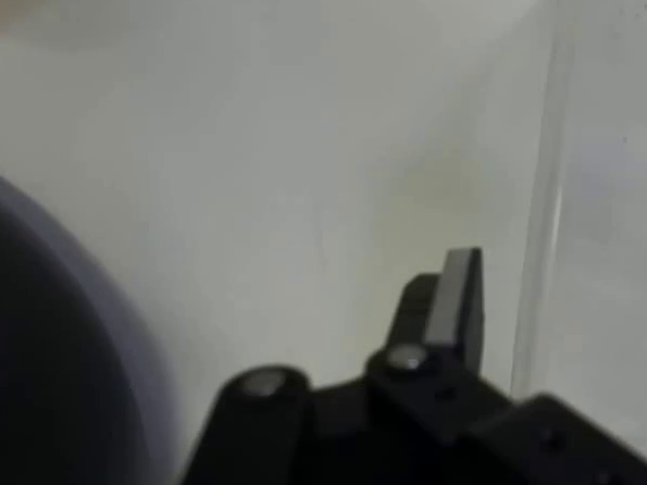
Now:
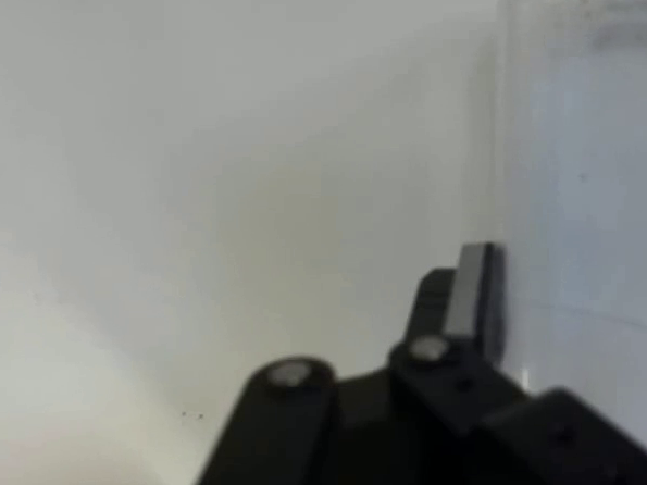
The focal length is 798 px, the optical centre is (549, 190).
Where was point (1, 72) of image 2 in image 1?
[401, 226]
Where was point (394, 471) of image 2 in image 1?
on the gripper
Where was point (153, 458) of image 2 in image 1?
out of view
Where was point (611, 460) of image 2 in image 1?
on the gripper
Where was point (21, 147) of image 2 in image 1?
hidden
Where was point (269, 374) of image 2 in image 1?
on the gripper
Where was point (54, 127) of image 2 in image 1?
hidden
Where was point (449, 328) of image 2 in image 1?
on the gripper
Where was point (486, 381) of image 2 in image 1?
on the gripper
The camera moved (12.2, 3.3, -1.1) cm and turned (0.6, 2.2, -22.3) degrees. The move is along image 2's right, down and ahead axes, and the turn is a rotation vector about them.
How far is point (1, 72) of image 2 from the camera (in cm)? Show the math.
In image 1: (401, 226)
Lens distortion: small
Corrected for the turn = (401, 226) rotated by (-0.6, -2.2, 22.3) degrees = (366, 169)
Shift in x = 366 - 1 = 365 px
Pixels from centre = 366 - 549 = -183 px
Depth = (focal length × move right - pixels from centre × move ahead) / shift = (798 × 12.2 - (-183) × (-1.1)) / 365 = (9735.6 - 201.3) / 365 = 9534.3 / 365 = 26.1 cm
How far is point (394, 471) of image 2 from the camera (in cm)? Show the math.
In image 1: it moves with the camera, so can't triangulate
Estimated depth ≈ 11.6 cm
